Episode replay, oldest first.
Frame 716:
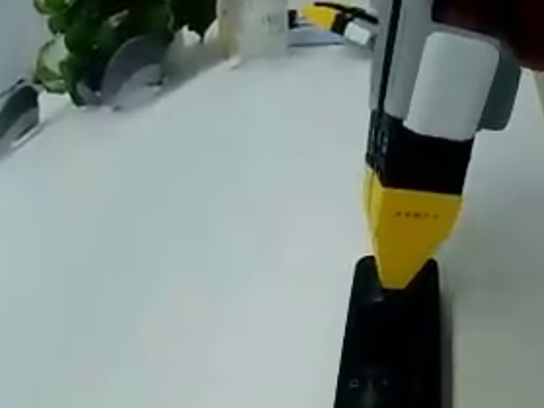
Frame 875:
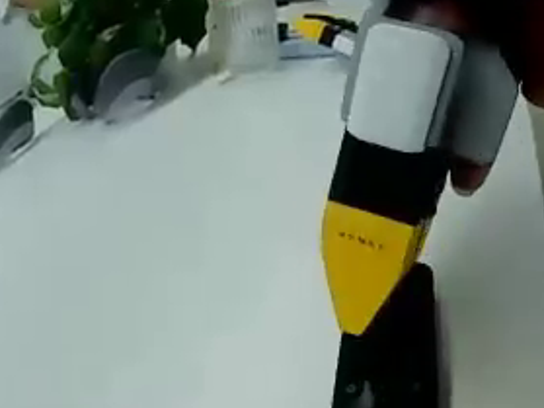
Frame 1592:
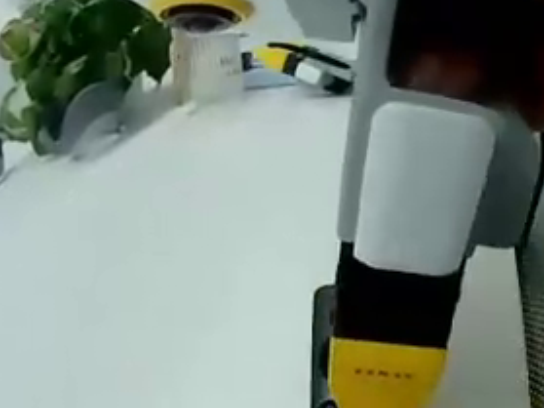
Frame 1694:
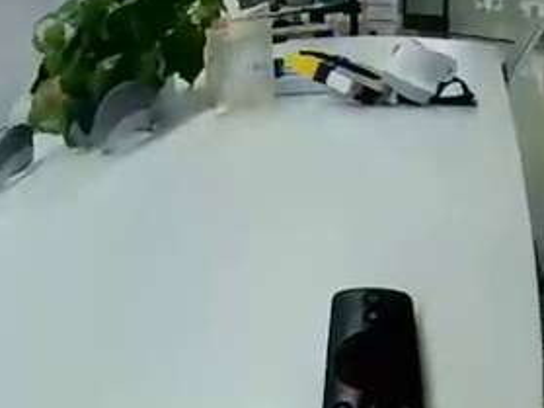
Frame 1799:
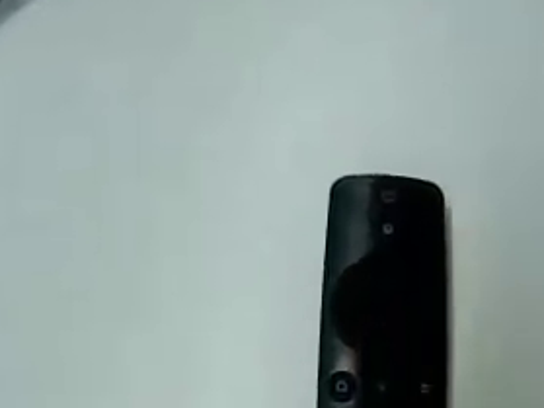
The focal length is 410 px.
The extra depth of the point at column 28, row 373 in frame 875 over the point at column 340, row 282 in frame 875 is 6.5 centimeters.
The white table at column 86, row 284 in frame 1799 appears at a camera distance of 16.0 centimeters.
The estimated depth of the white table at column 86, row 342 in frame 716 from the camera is 19.4 centimeters.
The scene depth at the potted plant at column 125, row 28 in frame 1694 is 56.1 centimeters.
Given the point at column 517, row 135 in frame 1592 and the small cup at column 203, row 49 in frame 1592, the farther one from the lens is the small cup at column 203, row 49 in frame 1592.
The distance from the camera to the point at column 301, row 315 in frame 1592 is 18.8 centimeters.
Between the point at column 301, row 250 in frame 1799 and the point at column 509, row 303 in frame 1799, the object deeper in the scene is the point at column 301, row 250 in frame 1799.
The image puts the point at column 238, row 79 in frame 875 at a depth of 55.0 centimeters.
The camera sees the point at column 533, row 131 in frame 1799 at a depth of 14.0 centimeters.
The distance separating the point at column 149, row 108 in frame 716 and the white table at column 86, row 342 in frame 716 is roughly 35.4 centimeters.
